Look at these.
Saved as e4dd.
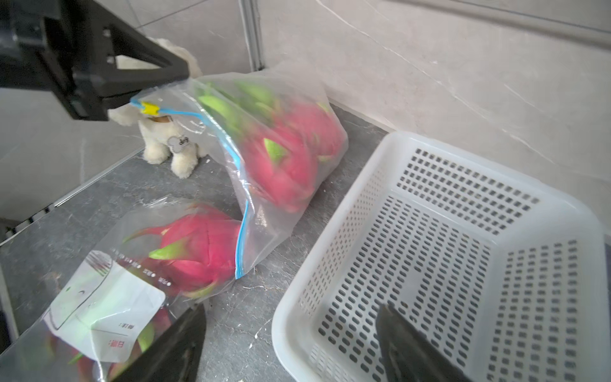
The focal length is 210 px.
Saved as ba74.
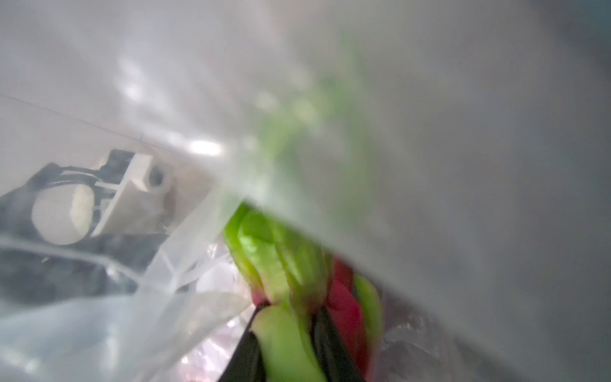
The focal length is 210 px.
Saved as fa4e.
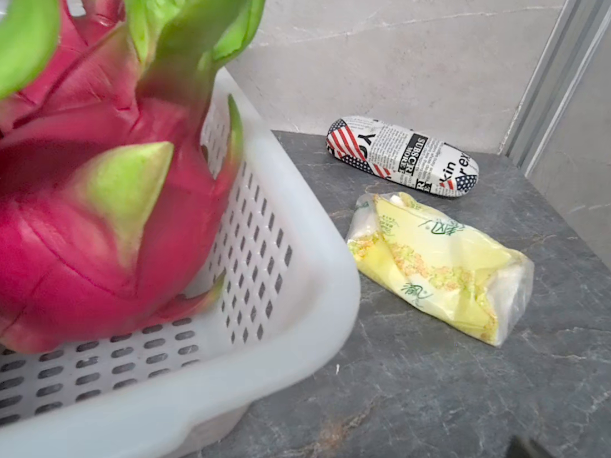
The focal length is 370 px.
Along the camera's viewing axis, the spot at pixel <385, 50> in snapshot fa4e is 43 cm out.
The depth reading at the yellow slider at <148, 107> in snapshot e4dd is 20 cm.
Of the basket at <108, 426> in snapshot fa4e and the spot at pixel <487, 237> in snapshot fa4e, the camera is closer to the basket at <108, 426> in snapshot fa4e.
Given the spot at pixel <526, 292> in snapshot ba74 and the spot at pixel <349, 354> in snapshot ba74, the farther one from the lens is the spot at pixel <526, 292> in snapshot ba74.
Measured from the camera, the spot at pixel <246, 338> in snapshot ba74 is 8 cm away.
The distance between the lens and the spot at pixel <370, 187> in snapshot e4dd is 32 cm.
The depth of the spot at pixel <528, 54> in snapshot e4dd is 31 cm.
